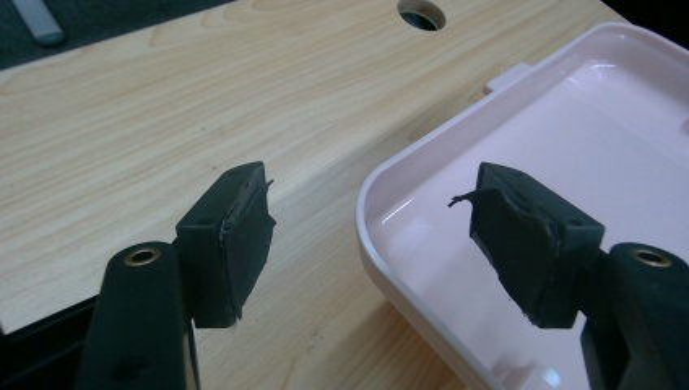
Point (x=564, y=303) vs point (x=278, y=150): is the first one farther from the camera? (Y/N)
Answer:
N
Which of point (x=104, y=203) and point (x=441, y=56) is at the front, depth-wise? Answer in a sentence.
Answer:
Point (x=104, y=203) and point (x=441, y=56) differ in depth, and the closer of them is point (x=104, y=203).
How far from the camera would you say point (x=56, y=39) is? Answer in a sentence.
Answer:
Judging by eye, point (x=56, y=39) is 99.1 centimetres from the camera.
